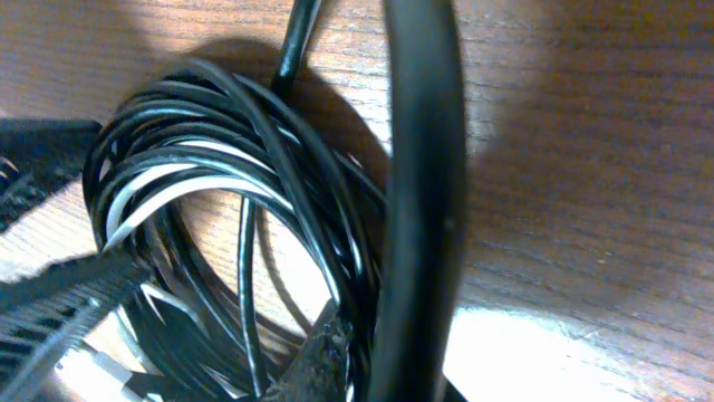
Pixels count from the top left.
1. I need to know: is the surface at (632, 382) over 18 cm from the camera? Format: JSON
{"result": false}
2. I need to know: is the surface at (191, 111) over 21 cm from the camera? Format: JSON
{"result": false}
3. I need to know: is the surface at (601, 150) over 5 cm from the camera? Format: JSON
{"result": true}
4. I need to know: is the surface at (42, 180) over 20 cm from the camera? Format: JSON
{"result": false}
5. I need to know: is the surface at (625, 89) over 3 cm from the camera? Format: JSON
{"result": true}
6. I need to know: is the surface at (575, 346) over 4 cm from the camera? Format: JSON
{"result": true}
